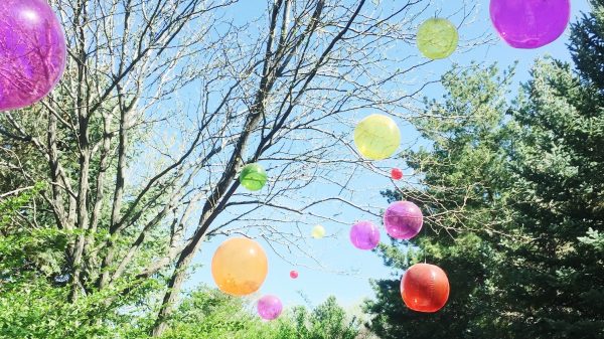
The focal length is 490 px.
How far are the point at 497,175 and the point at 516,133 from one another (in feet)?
7.30

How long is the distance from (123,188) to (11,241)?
1.96 meters

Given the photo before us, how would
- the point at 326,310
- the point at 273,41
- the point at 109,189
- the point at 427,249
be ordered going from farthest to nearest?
the point at 326,310
the point at 427,249
the point at 109,189
the point at 273,41

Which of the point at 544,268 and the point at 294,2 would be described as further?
the point at 544,268

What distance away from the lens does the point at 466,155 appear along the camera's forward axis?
15383mm

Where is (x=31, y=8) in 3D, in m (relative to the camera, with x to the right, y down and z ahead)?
(-1.16, -0.69, 2.12)

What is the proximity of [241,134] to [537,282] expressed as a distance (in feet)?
24.2

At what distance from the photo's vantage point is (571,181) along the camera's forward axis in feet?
32.2

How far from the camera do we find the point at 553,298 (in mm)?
10281

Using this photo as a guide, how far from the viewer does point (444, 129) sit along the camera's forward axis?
24.1 ft

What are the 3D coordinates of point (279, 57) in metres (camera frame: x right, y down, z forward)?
(-0.24, -1.19, 5.27)

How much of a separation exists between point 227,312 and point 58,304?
4681mm

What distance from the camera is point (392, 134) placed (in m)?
4.11

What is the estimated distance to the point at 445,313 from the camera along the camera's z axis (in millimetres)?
15750

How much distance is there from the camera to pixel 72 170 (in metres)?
9.16

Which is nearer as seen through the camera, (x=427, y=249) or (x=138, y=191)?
(x=138, y=191)

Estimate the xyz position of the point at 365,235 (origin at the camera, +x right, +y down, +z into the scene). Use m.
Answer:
(0.68, 0.71, 5.27)

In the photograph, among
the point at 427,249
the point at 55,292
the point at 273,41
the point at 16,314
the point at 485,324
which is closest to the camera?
the point at 16,314

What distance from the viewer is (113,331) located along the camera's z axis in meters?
4.56

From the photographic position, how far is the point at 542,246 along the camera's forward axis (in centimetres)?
1092

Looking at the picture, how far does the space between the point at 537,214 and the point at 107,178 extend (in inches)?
353

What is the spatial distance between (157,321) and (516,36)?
4.31 meters

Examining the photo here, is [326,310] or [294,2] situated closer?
[294,2]
